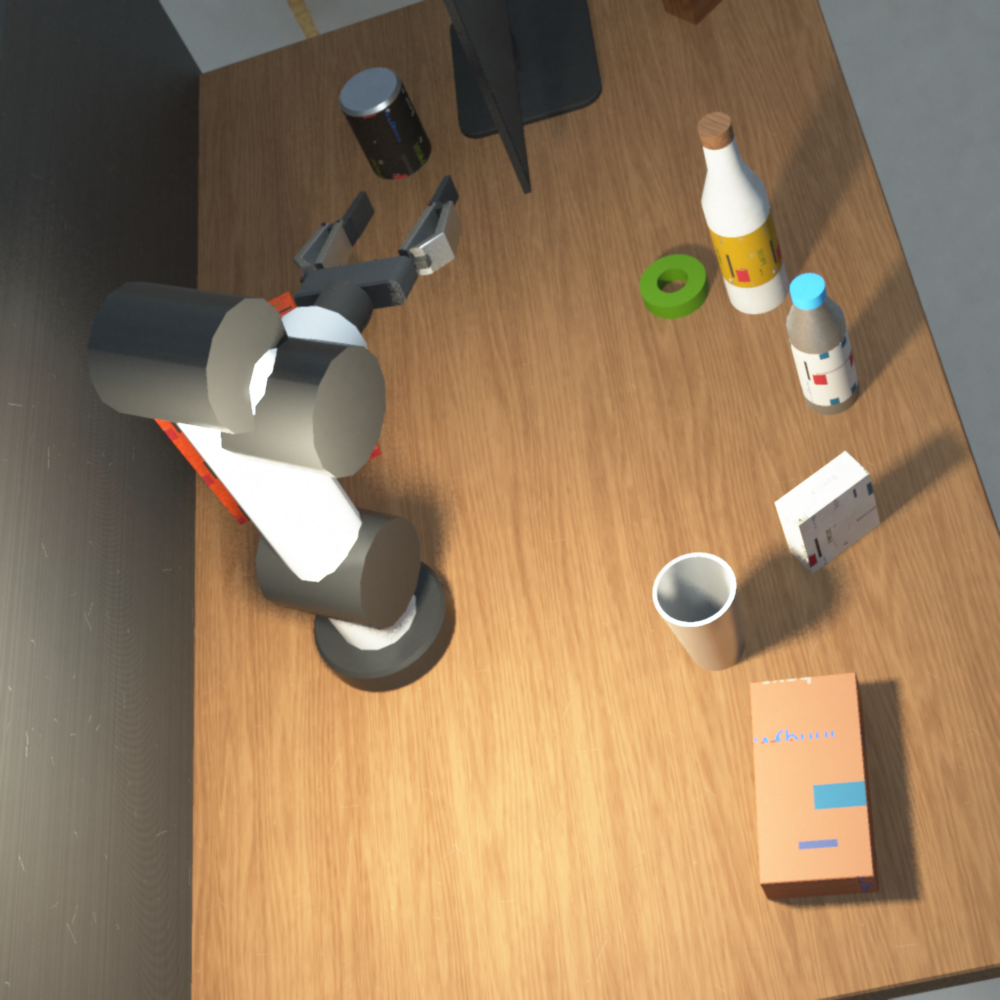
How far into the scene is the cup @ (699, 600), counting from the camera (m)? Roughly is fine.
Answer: around 1.4 m
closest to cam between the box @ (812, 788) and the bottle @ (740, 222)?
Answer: the box
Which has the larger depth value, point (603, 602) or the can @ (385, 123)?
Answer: the can @ (385, 123)
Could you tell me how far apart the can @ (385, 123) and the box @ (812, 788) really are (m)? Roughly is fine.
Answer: around 0.9 m
